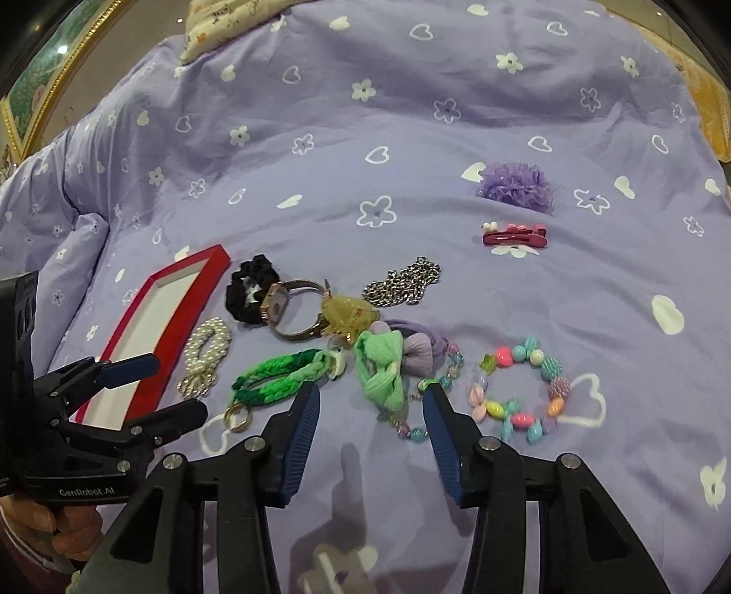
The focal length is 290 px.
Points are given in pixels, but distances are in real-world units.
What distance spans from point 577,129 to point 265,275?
1.582 feet

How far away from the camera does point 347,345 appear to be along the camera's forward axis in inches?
8.18

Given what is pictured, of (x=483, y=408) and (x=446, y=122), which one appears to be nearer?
(x=483, y=408)

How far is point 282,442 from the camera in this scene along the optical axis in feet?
0.248

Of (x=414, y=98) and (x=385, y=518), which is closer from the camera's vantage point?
(x=385, y=518)

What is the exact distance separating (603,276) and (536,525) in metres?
0.186

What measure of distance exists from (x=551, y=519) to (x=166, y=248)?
0.632 m

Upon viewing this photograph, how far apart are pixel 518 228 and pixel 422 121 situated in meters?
0.277

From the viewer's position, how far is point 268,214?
37.4 centimetres

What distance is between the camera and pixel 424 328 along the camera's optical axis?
0.628 feet

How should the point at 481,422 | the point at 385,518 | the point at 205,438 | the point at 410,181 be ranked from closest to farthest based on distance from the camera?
the point at 385,518
the point at 481,422
the point at 205,438
the point at 410,181

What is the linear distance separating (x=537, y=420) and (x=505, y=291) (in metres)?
0.100

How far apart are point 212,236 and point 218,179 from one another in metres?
0.162

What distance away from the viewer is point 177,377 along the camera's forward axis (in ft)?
0.778

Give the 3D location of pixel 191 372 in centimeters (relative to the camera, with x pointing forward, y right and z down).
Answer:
(22.6, -16.4, 6.8)

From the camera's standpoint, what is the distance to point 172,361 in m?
0.245

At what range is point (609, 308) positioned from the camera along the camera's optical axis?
0.507 ft

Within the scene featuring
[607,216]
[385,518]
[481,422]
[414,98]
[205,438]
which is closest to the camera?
[385,518]

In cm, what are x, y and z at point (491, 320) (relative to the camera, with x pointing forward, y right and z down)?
(18.0, 8.5, 1.5)

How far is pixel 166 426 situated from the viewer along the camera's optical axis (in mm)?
112

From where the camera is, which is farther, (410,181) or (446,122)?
(446,122)

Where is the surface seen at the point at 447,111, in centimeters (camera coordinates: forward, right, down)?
(36.6, 12.4, -29.0)

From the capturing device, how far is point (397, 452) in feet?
0.468
